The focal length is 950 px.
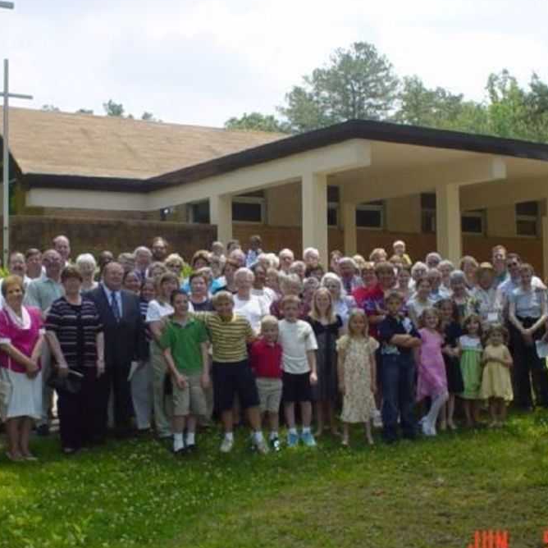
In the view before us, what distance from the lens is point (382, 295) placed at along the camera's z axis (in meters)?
9.68

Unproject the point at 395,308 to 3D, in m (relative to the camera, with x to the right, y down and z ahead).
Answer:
(1.20, 0.34, 9.36)

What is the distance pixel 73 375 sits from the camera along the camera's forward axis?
334 inches

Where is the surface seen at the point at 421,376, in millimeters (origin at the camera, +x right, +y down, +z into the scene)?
(1491, 1034, 9653)

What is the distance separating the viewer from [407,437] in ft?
30.2

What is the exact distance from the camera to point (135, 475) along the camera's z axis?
7.94 m

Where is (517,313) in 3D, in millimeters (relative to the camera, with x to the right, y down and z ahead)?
(2687, 439, 10540)

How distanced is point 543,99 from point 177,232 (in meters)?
14.1

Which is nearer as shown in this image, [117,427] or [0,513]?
[0,513]

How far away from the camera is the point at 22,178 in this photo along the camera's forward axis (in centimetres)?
2259

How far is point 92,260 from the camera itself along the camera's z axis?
9343 mm

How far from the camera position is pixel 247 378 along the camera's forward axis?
8871 mm

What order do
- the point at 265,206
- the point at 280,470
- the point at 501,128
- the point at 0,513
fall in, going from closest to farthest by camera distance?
the point at 0,513 < the point at 280,470 < the point at 265,206 < the point at 501,128

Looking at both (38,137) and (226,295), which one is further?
(38,137)

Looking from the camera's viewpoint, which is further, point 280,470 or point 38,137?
point 38,137

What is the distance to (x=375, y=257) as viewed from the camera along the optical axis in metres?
11.1

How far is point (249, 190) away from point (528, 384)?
10697 millimetres

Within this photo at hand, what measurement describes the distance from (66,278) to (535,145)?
42.6ft

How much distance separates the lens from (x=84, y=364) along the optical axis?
341 inches

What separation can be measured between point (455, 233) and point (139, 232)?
671cm

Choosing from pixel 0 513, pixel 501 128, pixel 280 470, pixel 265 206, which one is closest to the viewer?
pixel 0 513

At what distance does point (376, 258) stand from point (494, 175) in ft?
28.4

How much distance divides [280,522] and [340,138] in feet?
35.9
